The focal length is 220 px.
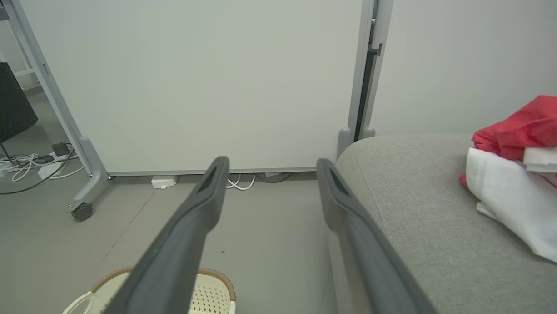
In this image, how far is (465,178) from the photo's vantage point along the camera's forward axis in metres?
0.299

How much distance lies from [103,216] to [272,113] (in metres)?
0.701

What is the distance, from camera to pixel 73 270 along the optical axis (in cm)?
59.5

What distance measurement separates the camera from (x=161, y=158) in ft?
2.689

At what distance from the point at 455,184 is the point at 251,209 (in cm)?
59.7

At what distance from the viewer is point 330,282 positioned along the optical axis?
1.824 feet

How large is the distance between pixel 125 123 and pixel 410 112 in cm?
95.3

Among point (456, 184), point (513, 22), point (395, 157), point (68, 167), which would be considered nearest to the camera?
point (456, 184)

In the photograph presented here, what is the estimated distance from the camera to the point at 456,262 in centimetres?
22.4

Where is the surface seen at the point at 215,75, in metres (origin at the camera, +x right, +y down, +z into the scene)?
(-0.190, -0.243, 0.654)

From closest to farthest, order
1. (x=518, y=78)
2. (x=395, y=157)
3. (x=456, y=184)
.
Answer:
(x=456, y=184)
(x=395, y=157)
(x=518, y=78)

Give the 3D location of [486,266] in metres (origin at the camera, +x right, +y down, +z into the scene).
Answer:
(0.207, 0.109, 0.213)

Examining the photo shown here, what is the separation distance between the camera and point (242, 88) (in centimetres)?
67.3

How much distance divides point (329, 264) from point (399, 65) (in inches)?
23.24

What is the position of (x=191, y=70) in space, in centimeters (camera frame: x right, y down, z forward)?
(-26.0, -25.7, 64.4)

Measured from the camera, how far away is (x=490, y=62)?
606mm

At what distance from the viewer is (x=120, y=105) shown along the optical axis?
2.318ft

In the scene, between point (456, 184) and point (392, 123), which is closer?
point (456, 184)

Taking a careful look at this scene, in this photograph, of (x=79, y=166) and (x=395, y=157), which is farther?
(x=79, y=166)

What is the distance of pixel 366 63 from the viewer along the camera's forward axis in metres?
0.644

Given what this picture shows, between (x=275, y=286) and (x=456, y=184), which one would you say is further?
(x=275, y=286)

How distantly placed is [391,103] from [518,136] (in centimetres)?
49.3

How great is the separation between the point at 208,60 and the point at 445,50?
669 millimetres
